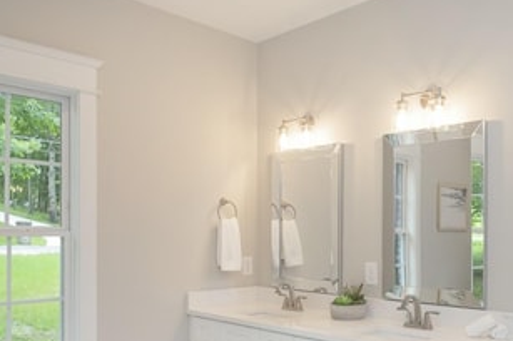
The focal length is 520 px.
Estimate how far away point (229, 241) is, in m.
3.367
